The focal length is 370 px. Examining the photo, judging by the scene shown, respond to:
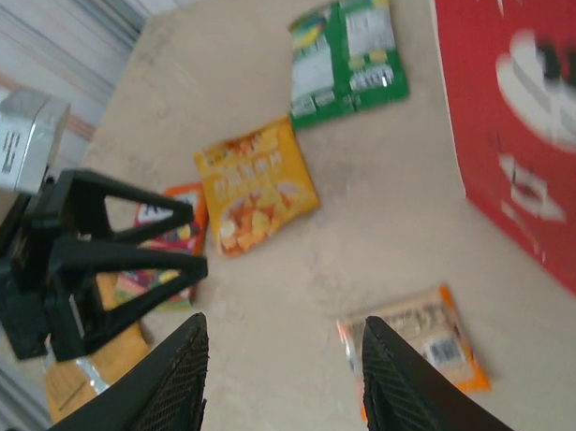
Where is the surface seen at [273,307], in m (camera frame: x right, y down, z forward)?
(-0.014, 0.093, 0.374)

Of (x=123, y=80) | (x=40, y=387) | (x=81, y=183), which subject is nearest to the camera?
(x=81, y=183)

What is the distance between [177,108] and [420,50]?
37.9cm

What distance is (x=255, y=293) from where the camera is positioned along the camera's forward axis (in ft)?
1.284

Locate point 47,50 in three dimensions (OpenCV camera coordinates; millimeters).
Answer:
(-456, -312, 682)

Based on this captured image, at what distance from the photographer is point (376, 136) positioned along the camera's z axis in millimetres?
384

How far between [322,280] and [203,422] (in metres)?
0.186

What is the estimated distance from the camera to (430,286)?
1.009 ft

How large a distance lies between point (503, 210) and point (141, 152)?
1.734ft

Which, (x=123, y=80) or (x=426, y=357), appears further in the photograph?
(x=123, y=80)

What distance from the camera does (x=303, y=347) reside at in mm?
344

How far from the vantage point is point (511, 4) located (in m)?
0.107

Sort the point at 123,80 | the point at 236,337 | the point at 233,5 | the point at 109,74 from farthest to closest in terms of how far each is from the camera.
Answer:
the point at 109,74 → the point at 123,80 → the point at 233,5 → the point at 236,337

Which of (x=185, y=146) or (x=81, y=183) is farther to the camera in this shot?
(x=185, y=146)

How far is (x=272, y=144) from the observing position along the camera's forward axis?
431 millimetres

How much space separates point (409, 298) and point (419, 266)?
2.8 cm

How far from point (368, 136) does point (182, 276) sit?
0.258 metres

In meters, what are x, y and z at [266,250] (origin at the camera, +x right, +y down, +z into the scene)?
(-0.023, 0.038, 0.404)

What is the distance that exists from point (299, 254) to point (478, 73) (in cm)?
26.1

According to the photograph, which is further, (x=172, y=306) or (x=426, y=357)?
(x=172, y=306)

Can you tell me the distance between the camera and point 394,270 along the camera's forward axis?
1.071 feet

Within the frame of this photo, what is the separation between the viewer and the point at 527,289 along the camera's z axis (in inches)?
10.74

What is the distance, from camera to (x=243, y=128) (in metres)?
0.494
